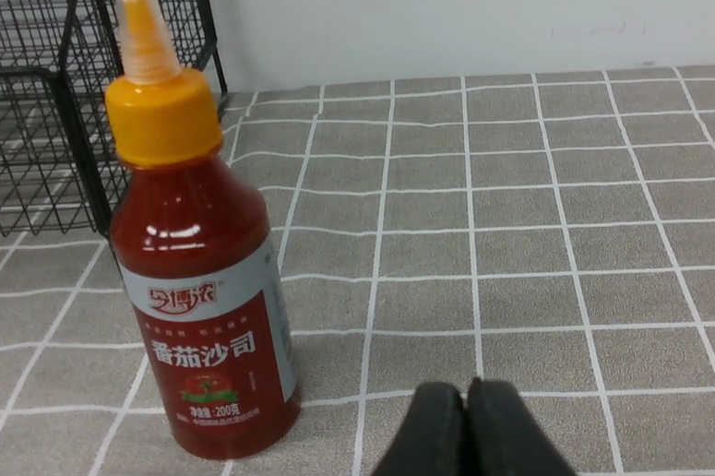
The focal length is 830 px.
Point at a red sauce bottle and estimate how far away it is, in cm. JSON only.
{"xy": [192, 241], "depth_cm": 27.3}
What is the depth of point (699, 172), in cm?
48.3
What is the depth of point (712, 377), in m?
0.351
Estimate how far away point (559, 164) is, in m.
0.497
